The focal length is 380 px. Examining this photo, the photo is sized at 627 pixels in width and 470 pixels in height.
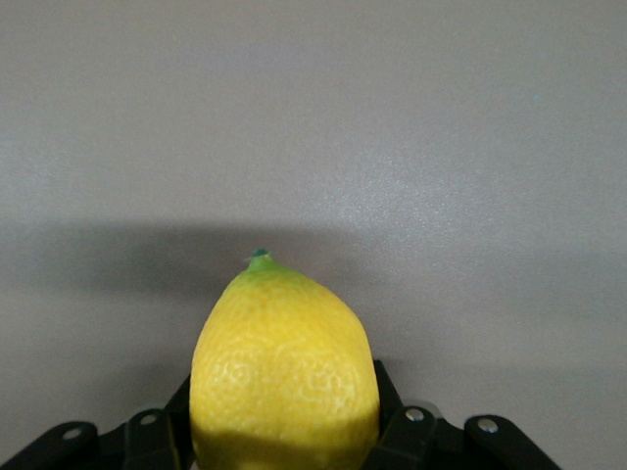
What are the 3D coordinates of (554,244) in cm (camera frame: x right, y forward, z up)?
(10.5, 16.5, -0.3)

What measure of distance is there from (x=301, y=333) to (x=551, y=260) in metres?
0.123

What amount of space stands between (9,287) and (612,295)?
0.264 m

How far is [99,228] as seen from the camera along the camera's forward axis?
16.3cm

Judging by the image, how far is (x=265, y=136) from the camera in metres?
0.163

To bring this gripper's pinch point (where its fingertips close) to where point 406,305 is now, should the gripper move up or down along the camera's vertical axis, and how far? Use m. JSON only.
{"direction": "up", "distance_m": 0.030}

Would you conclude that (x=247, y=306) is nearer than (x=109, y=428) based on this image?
Yes

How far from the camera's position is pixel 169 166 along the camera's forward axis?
16.3 cm

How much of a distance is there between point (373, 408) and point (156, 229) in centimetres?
11.4

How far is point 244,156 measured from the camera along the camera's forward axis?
16.3 centimetres

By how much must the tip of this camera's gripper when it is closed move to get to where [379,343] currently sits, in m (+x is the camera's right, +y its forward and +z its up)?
(0.039, 0.001, 0.013)

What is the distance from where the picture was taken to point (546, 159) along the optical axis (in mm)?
164

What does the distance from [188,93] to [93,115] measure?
1.65 inches

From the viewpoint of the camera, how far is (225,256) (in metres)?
0.164

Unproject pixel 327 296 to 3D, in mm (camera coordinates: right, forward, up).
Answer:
(4, 125, -20)

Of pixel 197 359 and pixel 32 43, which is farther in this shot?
pixel 32 43

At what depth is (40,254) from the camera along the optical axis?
0.534ft

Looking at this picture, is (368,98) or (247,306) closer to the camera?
(247,306)

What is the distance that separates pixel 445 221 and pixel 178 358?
0.130 meters

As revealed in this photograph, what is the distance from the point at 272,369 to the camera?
100 millimetres

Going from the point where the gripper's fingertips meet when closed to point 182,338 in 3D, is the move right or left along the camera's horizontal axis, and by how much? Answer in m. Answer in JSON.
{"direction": "left", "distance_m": 0.047}

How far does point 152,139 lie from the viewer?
0.532 feet

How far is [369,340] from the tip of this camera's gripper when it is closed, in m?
0.037

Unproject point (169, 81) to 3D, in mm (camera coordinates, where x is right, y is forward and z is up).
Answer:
(-63, 162, 67)
